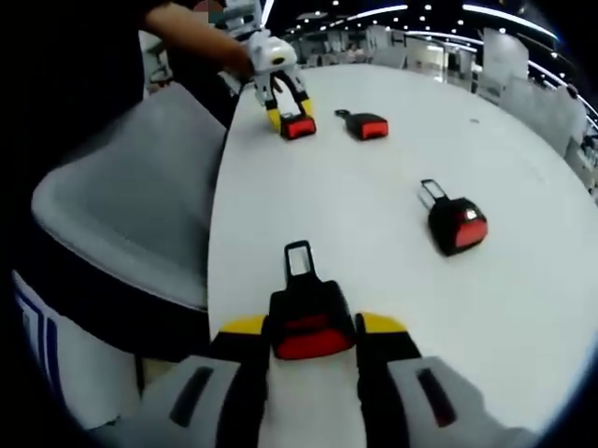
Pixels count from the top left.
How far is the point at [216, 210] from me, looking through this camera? roughly 222 millimetres
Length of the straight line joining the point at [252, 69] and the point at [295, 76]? roughly 82 millimetres
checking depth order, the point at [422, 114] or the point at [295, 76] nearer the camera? the point at [295, 76]
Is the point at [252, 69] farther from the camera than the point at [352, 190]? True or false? true
